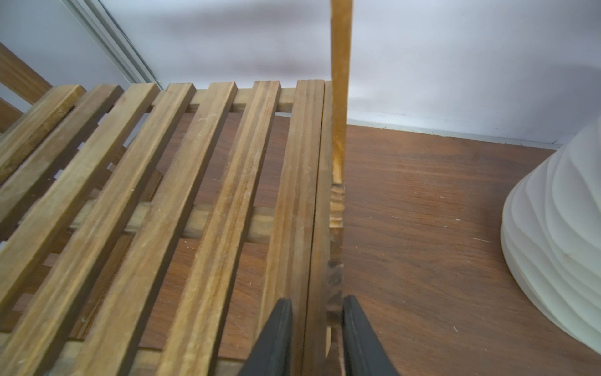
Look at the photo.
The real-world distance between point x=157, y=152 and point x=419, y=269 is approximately 271 mm.
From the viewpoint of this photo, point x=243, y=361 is 83 mm away.
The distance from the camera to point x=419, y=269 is 239 mm.
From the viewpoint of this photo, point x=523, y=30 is 227 mm away.
